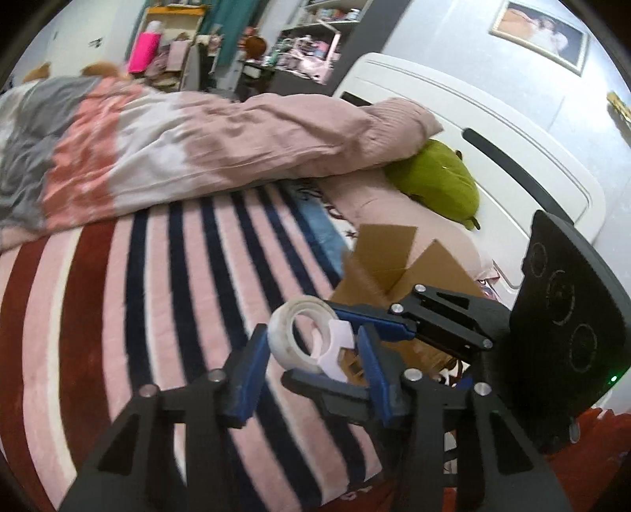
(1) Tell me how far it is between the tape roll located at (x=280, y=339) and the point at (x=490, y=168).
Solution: 883 mm
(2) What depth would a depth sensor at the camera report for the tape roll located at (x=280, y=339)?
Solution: 110 mm
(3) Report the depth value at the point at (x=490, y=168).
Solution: 616 mm
